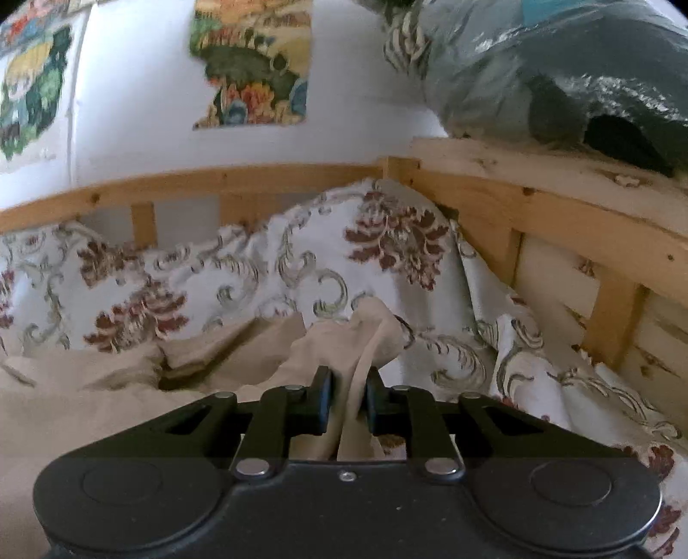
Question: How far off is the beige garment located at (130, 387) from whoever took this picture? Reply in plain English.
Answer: The beige garment located at (130, 387) lies at roughly 20 centimeters from the camera.

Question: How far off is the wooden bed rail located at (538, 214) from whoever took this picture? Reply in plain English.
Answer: The wooden bed rail located at (538, 214) lies at roughly 32 centimeters from the camera.

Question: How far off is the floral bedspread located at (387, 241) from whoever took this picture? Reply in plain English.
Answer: The floral bedspread located at (387, 241) lies at roughly 43 centimeters from the camera.

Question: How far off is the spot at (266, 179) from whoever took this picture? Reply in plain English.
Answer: The spot at (266, 179) lies at roughly 57 centimeters from the camera.

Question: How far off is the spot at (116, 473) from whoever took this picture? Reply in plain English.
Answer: The spot at (116, 473) lies at roughly 4 centimeters from the camera.

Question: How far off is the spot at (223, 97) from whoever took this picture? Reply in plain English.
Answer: The spot at (223, 97) lies at roughly 54 centimeters from the camera.

